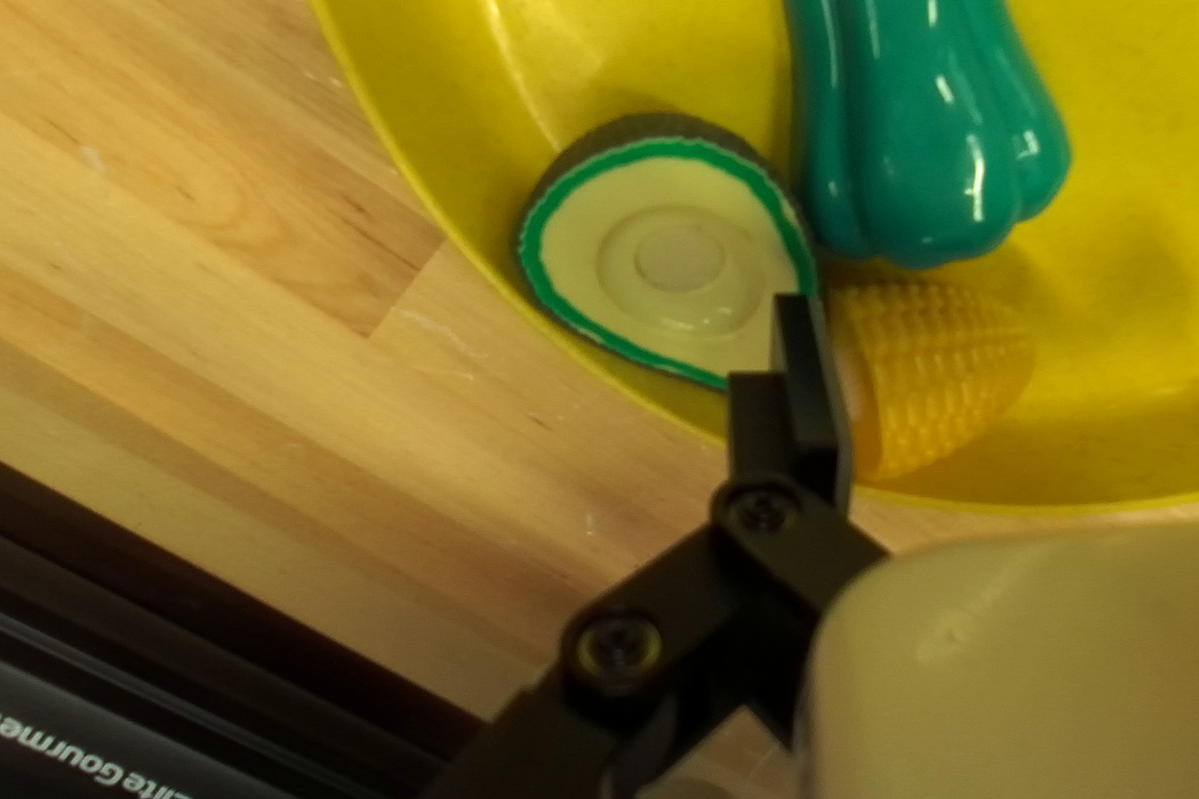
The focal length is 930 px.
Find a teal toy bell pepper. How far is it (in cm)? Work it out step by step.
Location: (932, 145)
Opposite edges: (794, 126), (1025, 51)
Size in pixels = √((1025 - 794)² + (126 - 51)²) = 243 px
Real size ≈ 3.8 cm
Depth = focal length · real size / size in pixels = 930 · 3.8 / 243 = 14.5 cm
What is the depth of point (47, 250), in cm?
19.7
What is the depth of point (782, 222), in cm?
15.8
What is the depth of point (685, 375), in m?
0.177
